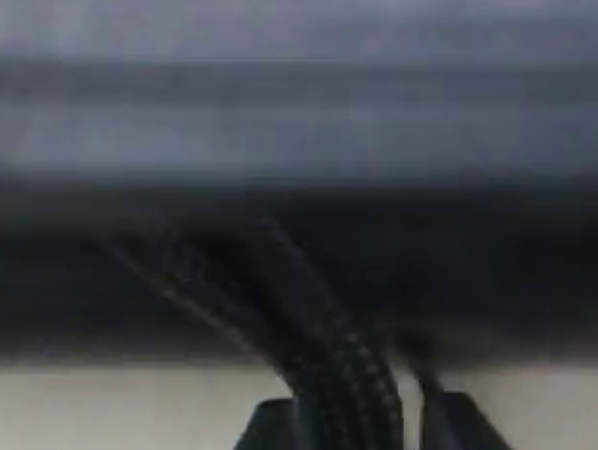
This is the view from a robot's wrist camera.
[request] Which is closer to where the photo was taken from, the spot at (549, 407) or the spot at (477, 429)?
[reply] spot at (477, 429)
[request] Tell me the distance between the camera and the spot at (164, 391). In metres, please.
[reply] 0.280
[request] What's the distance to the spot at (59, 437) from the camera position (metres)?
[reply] 0.274
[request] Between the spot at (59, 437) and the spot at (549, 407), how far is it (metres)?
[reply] 0.145
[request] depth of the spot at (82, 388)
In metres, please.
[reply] 0.280
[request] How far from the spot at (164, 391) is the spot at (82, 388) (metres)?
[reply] 0.024
